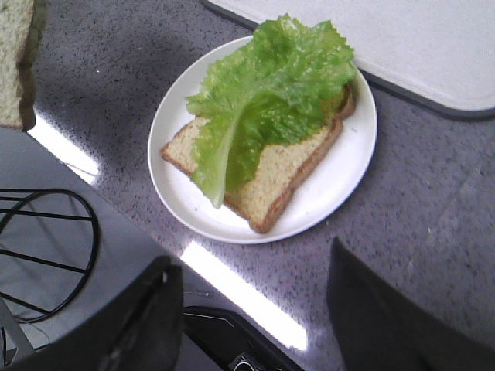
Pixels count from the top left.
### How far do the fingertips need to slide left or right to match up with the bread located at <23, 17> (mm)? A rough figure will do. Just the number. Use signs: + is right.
-141

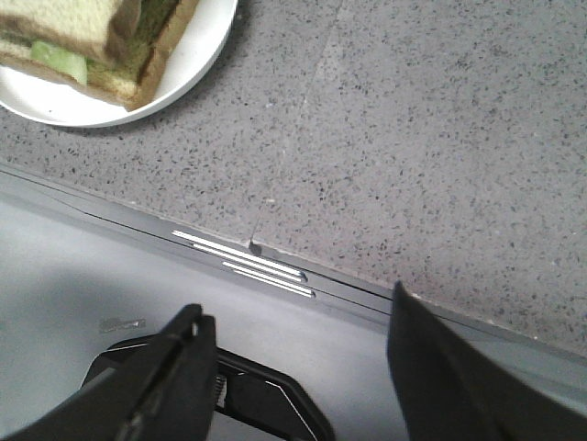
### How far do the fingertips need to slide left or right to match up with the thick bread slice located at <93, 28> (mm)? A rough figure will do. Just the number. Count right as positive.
-107

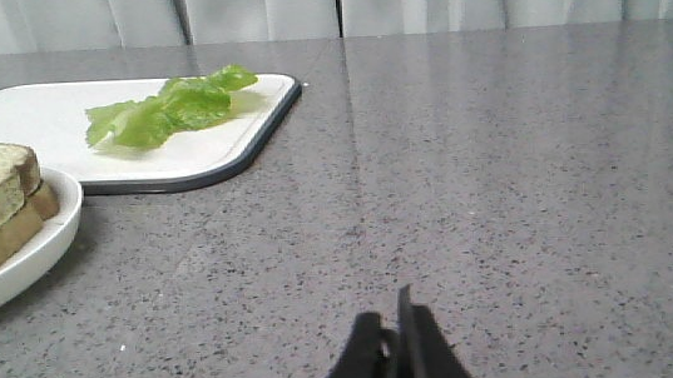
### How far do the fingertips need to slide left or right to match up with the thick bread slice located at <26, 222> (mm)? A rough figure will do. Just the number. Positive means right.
-195

